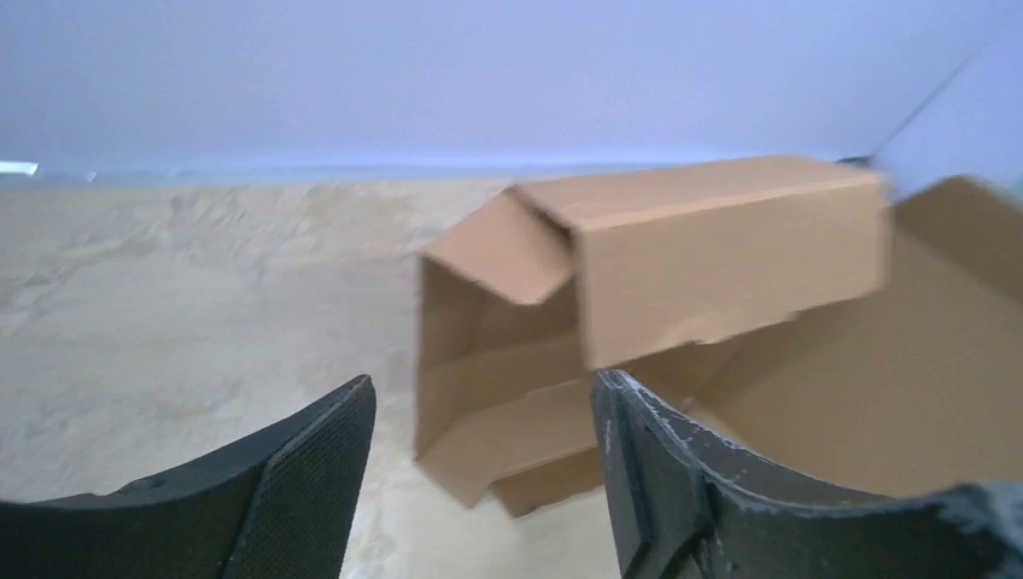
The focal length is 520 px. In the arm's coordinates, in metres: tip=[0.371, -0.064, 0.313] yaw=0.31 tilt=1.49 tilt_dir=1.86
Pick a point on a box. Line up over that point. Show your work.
Box: at (602, 270)
Going straight down, the gripper lands at: (423, 562)
Error right in the picture ≈ 0.045 m
Error up in the picture ≈ 0.060 m
Picture right, in the arm's axes = (cos(yaw), sin(yaw)) = (cos(0.31), sin(0.31)) = (0.952, 0.305)
Picture up, in the arm's axes = (-sin(yaw), cos(yaw)) = (-0.305, 0.952)
Move = error right · picture right + error up · picture up = 0.045 · (0.952, 0.305) + 0.060 · (-0.305, 0.952) = (0.025, 0.071) m
Target = tip + move = (0.371, -0.064) + (0.025, 0.071) = (0.396, 0.007) m
Distance to move = √(0.025² + 0.071²) = 0.075 m
Lined up before moving (within 0.02 m)? 0.075 ≥ 0.02, so no
